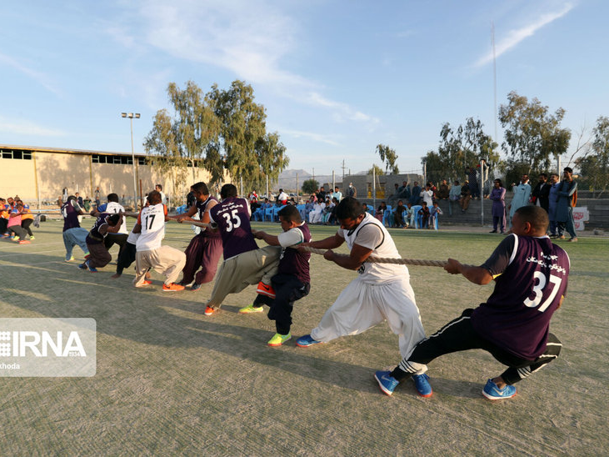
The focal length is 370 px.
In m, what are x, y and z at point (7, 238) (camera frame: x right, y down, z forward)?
(-11.91, 0.42, 14.74)

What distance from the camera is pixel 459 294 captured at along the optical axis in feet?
19.9

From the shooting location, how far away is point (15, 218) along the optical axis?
13290 mm

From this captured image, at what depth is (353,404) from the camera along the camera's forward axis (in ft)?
9.64

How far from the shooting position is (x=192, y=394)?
3080 mm

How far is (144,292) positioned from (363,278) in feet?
14.5

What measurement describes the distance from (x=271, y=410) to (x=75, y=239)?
324 inches

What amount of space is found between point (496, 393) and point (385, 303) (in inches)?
42.9

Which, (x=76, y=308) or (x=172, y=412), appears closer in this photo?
(x=172, y=412)

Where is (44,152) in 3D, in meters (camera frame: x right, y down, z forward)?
(-30.16, -8.83, 42.79)

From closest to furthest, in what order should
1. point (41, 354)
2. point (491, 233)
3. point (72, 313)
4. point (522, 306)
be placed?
point (522, 306) → point (41, 354) → point (72, 313) → point (491, 233)

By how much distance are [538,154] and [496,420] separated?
3411 centimetres

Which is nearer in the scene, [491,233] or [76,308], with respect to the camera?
[76,308]

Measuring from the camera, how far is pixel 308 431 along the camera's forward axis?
259 centimetres

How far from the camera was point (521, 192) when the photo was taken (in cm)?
1292

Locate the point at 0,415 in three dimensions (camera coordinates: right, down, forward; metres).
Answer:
(-2.31, 1.42, 2.79)

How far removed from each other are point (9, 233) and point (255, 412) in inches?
669

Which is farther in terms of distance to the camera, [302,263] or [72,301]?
[72,301]

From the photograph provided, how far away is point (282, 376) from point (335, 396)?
564 millimetres

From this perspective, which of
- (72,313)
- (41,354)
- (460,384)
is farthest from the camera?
(72,313)

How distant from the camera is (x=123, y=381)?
3.30m

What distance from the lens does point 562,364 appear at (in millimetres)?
3615

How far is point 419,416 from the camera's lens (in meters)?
2.79
